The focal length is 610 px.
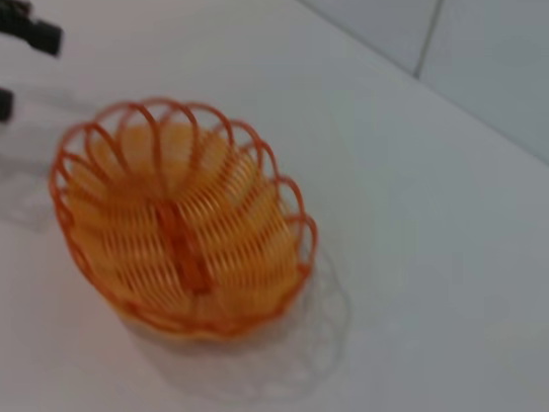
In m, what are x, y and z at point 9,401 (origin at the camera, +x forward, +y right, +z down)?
(0.278, -0.117, 0.087)

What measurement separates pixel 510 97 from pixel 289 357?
0.272 metres

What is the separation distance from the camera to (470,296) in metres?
0.346

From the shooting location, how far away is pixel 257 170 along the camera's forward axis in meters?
0.365

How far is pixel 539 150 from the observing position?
44.6cm

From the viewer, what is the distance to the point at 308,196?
39.3cm

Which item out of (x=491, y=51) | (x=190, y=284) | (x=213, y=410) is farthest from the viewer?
(x=491, y=51)

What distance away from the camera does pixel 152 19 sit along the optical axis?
21.65 inches

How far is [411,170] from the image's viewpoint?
1.391 ft

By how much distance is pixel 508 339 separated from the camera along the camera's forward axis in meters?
0.326

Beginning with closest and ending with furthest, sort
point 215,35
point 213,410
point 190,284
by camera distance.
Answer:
point 213,410, point 190,284, point 215,35

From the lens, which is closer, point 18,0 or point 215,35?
point 18,0

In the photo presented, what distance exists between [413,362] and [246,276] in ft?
0.320

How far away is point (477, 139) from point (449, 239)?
0.118 meters

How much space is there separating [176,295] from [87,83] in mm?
218

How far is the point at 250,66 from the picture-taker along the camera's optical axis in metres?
0.507

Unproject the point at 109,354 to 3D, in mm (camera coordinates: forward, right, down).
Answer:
(299, -79, 71)

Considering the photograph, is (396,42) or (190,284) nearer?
(190,284)

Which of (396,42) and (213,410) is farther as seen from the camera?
(396,42)

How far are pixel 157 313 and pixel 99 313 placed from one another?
2.19 inches

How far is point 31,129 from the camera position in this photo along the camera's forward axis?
42.1 centimetres

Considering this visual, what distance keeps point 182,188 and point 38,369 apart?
0.446 feet

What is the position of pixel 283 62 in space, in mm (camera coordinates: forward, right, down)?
(517, 7, -121)
